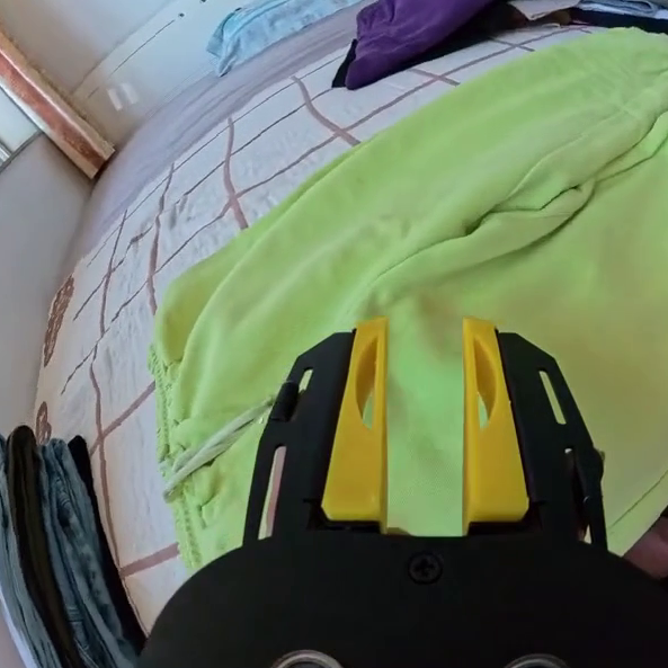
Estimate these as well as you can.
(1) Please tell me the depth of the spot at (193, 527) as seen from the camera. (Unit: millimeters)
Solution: Roughly 239 mm
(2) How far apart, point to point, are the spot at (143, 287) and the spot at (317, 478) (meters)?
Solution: Roughly 0.528 m
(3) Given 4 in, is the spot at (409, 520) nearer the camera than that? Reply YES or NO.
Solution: NO
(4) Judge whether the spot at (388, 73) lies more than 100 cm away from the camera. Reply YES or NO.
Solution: NO
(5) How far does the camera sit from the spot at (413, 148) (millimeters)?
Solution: Roughly 282 mm
